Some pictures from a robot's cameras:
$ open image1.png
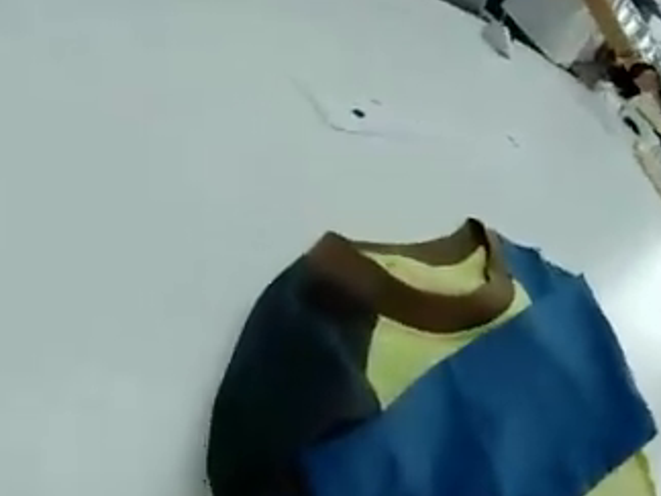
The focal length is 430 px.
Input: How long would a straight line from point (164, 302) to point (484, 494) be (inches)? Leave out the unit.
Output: 6.3
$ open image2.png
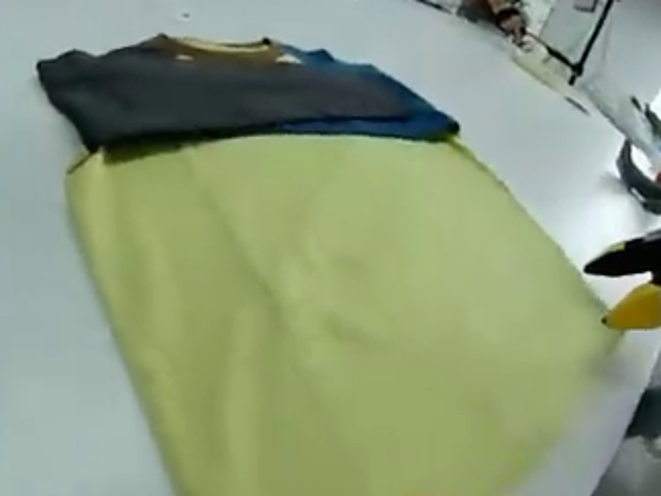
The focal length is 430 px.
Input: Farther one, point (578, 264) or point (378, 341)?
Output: point (578, 264)
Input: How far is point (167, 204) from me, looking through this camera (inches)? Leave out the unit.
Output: 8.3
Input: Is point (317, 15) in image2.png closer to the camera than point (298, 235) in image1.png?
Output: nope
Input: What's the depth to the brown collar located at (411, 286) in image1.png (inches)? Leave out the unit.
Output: 8.0
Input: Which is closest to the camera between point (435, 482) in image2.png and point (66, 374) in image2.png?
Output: point (66, 374) in image2.png
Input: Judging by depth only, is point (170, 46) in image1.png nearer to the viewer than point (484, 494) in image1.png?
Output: nope
